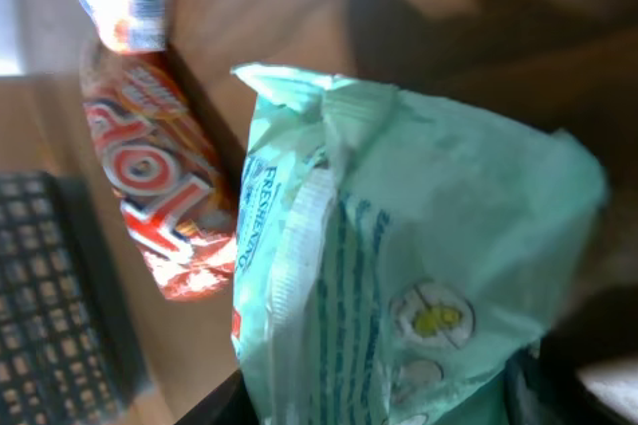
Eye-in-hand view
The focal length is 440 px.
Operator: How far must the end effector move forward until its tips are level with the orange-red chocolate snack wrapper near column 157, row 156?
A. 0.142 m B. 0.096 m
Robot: B.
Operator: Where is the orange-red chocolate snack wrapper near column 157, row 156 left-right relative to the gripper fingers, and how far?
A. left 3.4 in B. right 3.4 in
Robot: A.
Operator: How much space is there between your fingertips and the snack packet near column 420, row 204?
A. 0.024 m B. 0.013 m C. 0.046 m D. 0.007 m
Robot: C.
